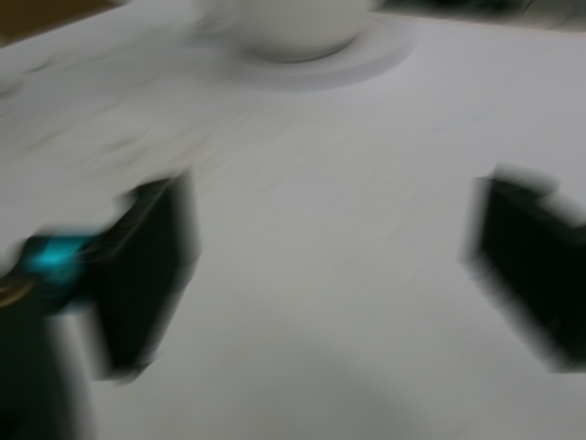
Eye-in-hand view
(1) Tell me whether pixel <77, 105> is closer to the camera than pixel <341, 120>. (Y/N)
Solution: N
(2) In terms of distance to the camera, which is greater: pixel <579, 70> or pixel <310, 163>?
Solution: Pixel <579, 70> sits farther back.
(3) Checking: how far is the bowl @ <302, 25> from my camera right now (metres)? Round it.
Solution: 0.31 meters from the camera.
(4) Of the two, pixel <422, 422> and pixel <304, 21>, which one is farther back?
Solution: Pixel <304, 21> is deeper.
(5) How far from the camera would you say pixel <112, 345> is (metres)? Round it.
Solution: It's roughly 0.08 meters from the lens.
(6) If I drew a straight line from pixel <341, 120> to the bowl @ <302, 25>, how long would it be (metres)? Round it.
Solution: Estimated: 0.09 meters.
